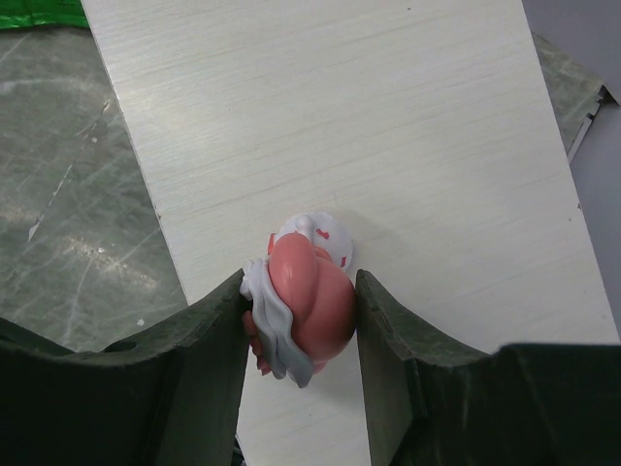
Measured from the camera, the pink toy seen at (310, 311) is 123 millimeters away.
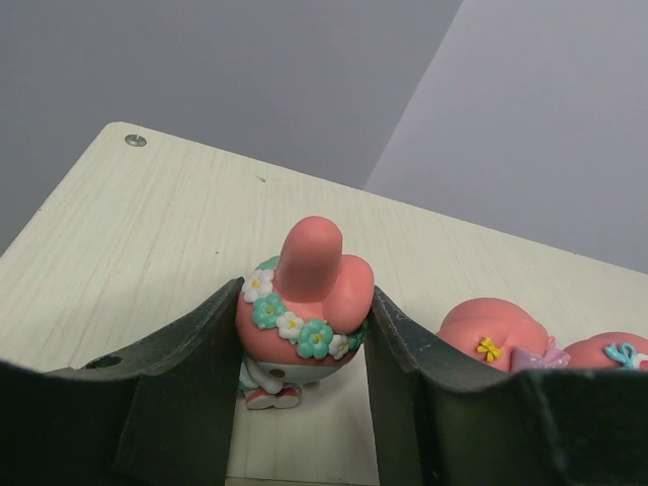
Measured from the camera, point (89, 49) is 317 millimeters away.
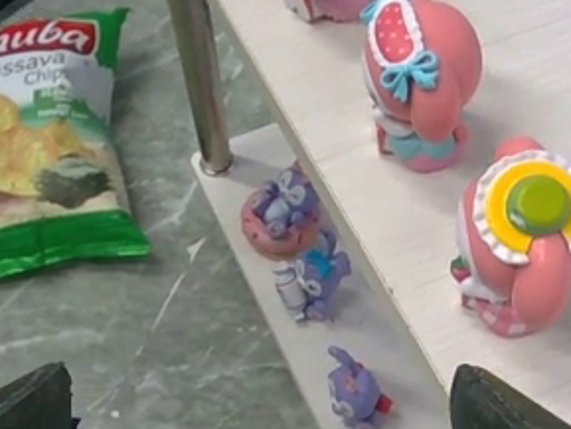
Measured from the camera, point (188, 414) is 600 millimeters away.
